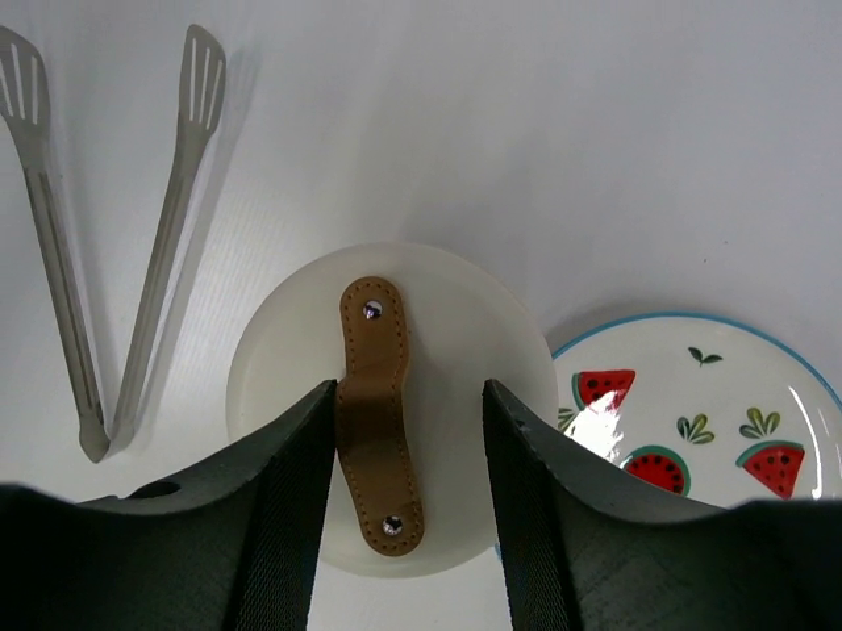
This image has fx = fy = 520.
Q: Exceeds 4 centimetres in width: the brown stitched strap handle? True or false?
A: False
Q: Longest side of the brown stitched strap handle — how long (centimeters)? Reply in plain English.
A: I'd guess 7.8 centimetres.
Q: Work out how far the round white lid is from the camera's viewpoint. Answer in centimeters. Reply in plain English.
A: The round white lid sits about 14.5 centimetres away.
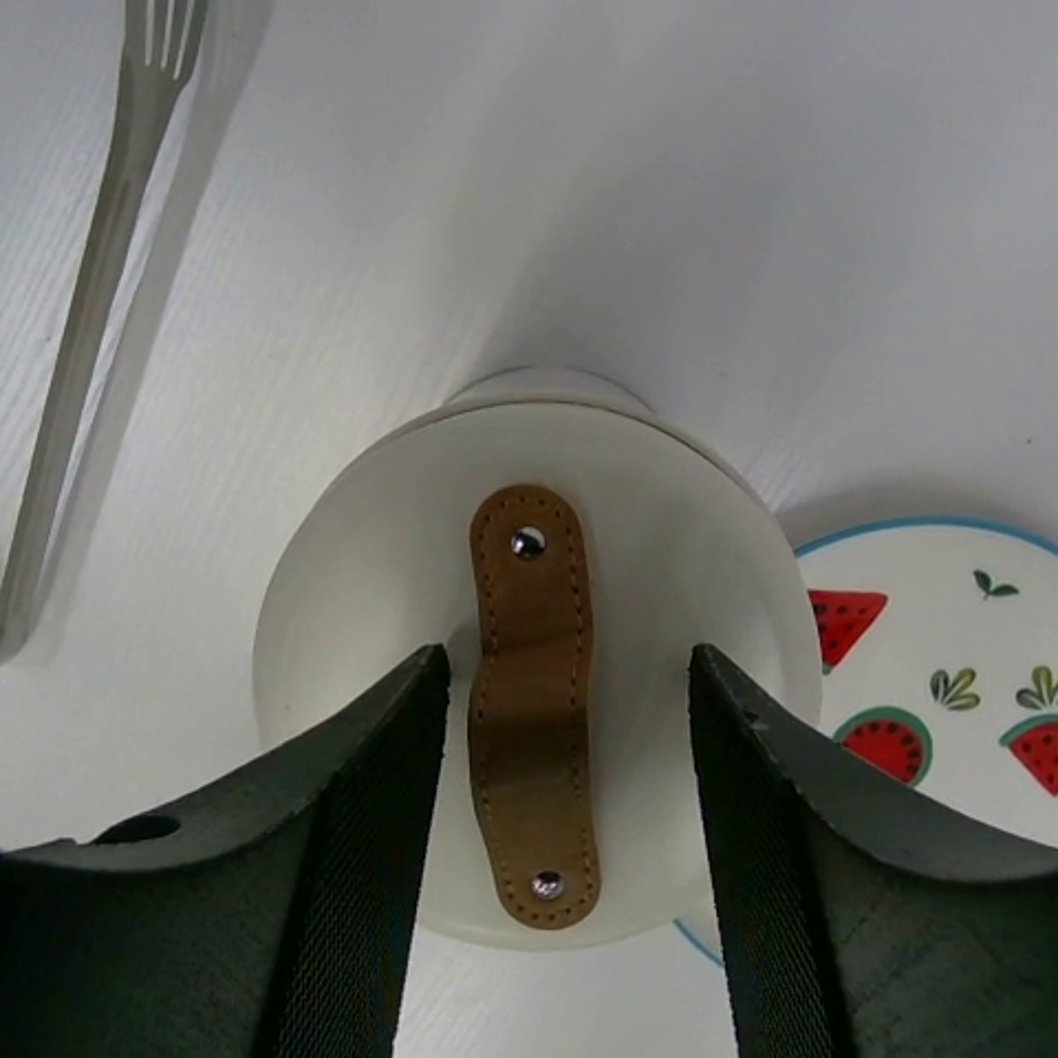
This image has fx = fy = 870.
Q: Longest side of the brown handle strap — how long (centimeters)? Reply in plain English.
A: I'd guess 7.8 centimetres.
Q: Work out how far the brown handle strap is from the camera's viewpoint. Answer in centimeters. Reply in plain English.
A: The brown handle strap sits about 14.2 centimetres away.
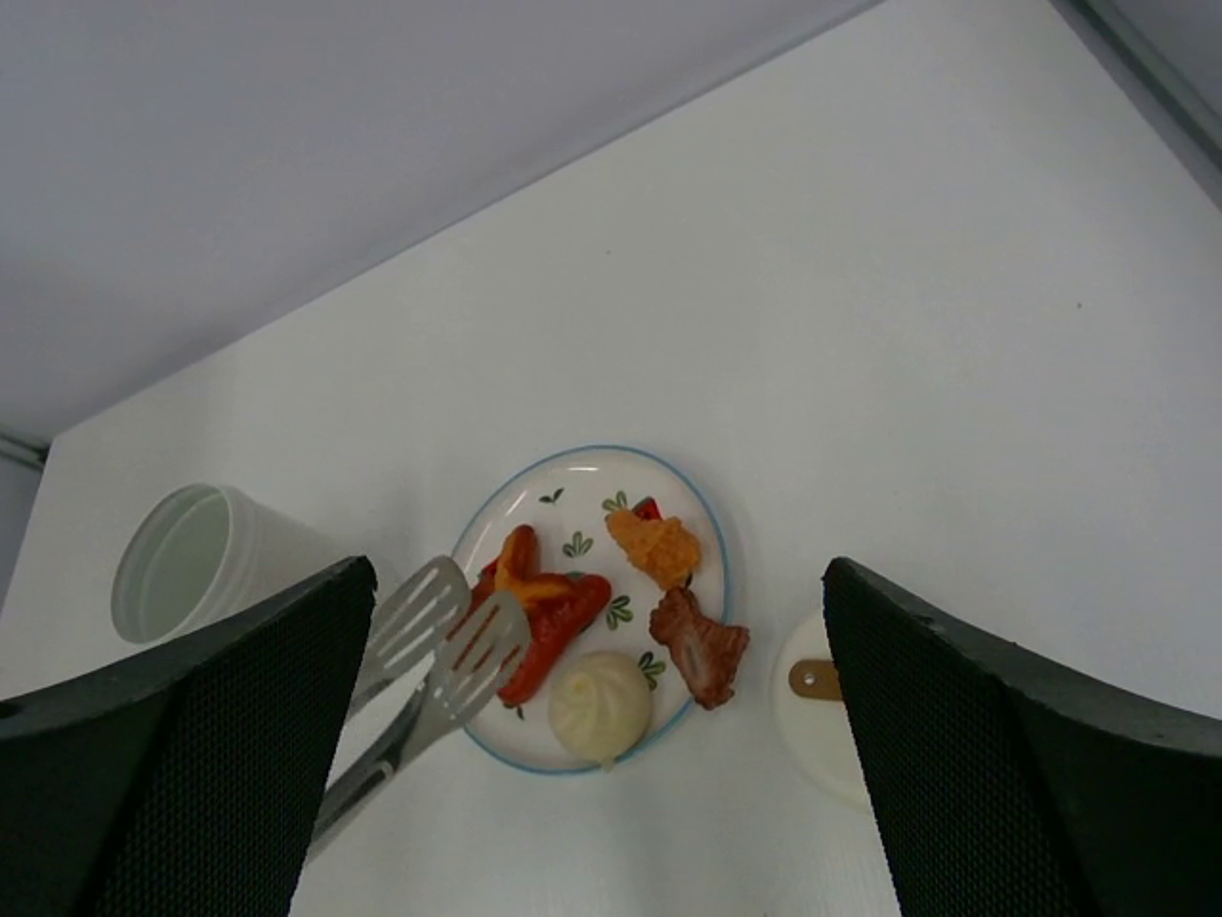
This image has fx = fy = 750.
Q: Work out how far the food is from the camera's viewpoint. Answer in centimeters. Reply in plain English.
A: The food sits about 42.2 centimetres away.
